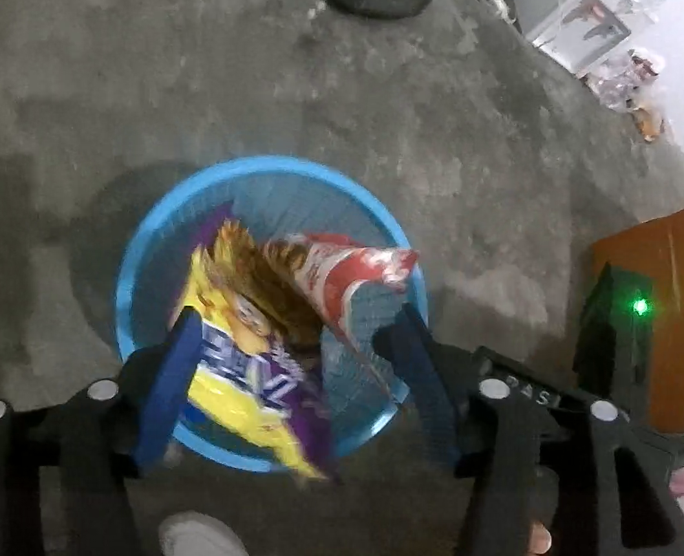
Question: farther from camera: the surface at (186,497) or the surface at (396,19)?
Answer: the surface at (396,19)

Question: Of the surface at (181,49) and the surface at (74,157), which has the smaller depth?
Answer: the surface at (74,157)

Question: How far does the surface at (396,19) sit from the surface at (181,49), in cm?
Answer: about 42.4 cm

